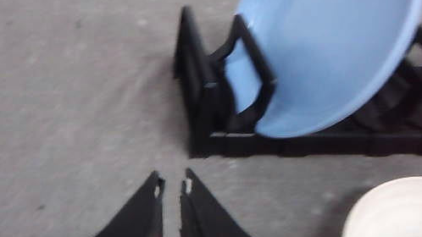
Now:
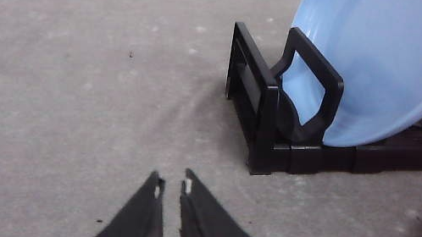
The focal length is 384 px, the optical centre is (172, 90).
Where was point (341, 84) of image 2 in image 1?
[275, 80]
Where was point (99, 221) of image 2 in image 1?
[40, 208]
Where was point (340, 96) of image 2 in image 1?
[273, 90]
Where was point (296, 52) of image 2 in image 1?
[239, 39]
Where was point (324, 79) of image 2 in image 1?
[261, 72]
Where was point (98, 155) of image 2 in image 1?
[42, 138]
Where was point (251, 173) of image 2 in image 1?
[190, 156]
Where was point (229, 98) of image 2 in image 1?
[175, 78]
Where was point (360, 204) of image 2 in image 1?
[284, 186]
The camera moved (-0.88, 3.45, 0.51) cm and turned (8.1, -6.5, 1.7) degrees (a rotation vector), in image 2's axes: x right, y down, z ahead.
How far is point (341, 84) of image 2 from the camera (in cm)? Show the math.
Same point in image 1: (275, 80)
Lens distortion: small
Corrected for the turn = (275, 80) rotated by (-8.1, 6.5, -1.7) degrees = (325, 131)
Shift in y = 131 − 84 = 47 px
Pixels from centre = 131 − 90 = 41 px
Depth = (focal length × move down − pixels from centre × move ahead) / shift = (384 × 3.45 − 41 × 0.51) / 47 = (1324.8 − 20.91) / 47 = 1303.89 / 47 = 27.7 cm
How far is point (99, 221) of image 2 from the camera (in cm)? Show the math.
Same point in image 1: (40, 208)
Lens distortion: small
Corrected for the turn = (40, 208) rotated by (-8.1, 6.5, -1.7) degrees = (86, 269)
Shift in y = 269 − 221 = 48 px
Pixels from centre = 269 − 90 = 179 px
Depth = (focal length × move down − pixels from centre × move ahead) / shift = (384 × 3.45 − 179 × 0.51) / 48 = (1324.8 − 91.29) / 48 = 1233.51 / 48 = 25.7 cm
